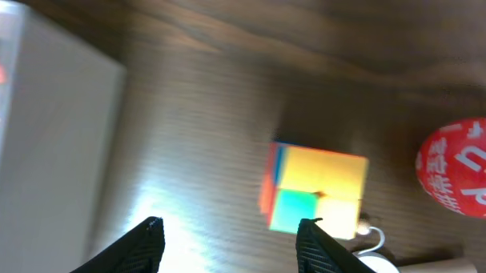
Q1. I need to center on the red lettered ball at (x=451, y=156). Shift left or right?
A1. right

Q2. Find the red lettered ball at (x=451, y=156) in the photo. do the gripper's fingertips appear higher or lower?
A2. lower

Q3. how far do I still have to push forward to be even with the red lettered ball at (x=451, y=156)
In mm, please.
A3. 66

